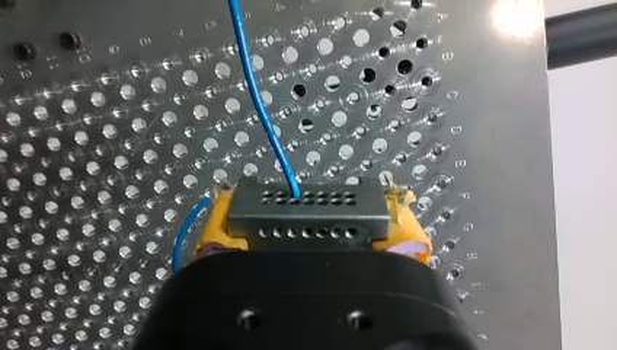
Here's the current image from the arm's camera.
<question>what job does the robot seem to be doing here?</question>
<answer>handling a wire at a perforated board</answer>
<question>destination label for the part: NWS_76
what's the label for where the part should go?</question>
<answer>NWS_76</answer>
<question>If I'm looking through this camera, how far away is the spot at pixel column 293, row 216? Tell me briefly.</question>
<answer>The spot at pixel column 293, row 216 is at a depth of 116 mm.</answer>
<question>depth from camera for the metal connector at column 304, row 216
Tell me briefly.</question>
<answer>The metal connector at column 304, row 216 sits 116 mm from the camera.</answer>
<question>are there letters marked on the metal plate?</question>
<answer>yes, there are letters marked along it.</answer>
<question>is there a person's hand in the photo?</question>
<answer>no, there's no hand in view.</answer>
